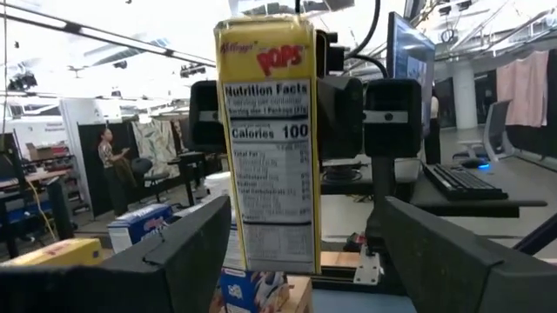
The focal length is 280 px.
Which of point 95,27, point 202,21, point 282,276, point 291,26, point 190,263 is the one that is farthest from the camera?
point 202,21

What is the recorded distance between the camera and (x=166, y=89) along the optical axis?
17.364ft

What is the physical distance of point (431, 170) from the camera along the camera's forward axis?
3.816ft

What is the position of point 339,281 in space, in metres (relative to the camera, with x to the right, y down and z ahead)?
(0.132, 0.275, 0.632)

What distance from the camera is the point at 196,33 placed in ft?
14.197

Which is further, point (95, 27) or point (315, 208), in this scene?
point (95, 27)

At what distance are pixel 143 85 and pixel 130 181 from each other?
180.5 cm

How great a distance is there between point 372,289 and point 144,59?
5641 mm

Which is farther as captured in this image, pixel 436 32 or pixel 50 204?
pixel 436 32

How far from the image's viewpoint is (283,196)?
12.8 cm

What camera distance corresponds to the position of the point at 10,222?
110.91 inches

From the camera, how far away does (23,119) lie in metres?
4.704

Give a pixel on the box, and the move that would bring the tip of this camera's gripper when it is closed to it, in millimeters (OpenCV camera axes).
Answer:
(271, 156), offset (-14, -20, 13)

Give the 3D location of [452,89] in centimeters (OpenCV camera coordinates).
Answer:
(311.3, -125.8, 508.4)

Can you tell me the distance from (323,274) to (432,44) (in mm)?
1061

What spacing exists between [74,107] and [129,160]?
1245mm

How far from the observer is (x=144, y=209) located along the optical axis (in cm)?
37.6

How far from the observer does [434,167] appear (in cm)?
120.6
